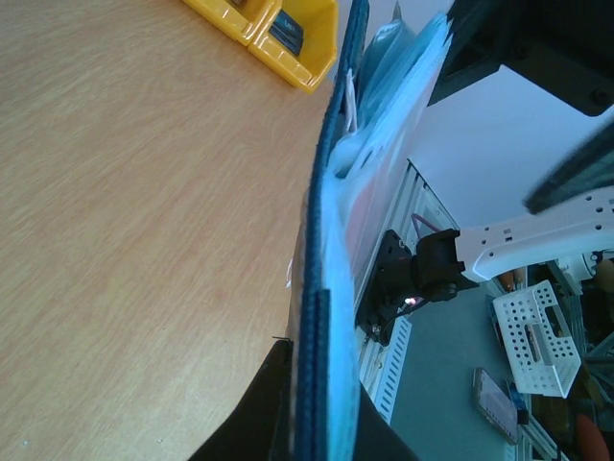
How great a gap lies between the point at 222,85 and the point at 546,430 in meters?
0.945

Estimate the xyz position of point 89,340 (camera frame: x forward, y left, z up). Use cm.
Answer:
(30.8, 17.7, -9.3)

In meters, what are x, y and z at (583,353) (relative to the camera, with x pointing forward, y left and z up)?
(3.067, -2.308, -1.040)

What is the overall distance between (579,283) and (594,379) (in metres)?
2.334

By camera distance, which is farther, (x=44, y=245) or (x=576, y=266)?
(x=576, y=266)

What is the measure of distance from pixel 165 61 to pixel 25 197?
230 millimetres

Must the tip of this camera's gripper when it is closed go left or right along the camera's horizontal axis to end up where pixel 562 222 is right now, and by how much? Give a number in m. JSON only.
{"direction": "right", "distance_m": 0.282}

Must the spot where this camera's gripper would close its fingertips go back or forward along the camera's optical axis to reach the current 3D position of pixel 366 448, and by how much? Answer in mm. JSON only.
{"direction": "back", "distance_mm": 44}

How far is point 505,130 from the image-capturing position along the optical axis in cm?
68.8

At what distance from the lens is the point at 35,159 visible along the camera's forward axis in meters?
0.321

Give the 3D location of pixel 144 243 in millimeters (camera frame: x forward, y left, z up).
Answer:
(364, 155, -15)

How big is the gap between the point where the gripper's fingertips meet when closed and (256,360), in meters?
0.337

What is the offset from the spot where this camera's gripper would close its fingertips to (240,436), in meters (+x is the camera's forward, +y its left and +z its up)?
(-0.042, 0.010, 0.004)

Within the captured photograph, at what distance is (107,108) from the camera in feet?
1.240

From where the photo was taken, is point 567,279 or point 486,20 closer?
point 486,20

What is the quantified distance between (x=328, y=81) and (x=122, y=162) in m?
0.434

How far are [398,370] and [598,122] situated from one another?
519mm

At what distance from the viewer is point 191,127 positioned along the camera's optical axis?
17.41 inches

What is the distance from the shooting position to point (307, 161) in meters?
0.571

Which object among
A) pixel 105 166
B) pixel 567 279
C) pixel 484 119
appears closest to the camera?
pixel 105 166

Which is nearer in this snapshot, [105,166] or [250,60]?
[105,166]

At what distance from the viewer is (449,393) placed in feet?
2.079

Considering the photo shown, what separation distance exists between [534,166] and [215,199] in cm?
61.7

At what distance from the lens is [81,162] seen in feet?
1.132

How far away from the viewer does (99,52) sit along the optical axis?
1.278ft

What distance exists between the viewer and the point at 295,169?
54.7cm

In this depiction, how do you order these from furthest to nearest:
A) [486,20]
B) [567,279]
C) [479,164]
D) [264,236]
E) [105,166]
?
[567,279]
[479,164]
[264,236]
[105,166]
[486,20]
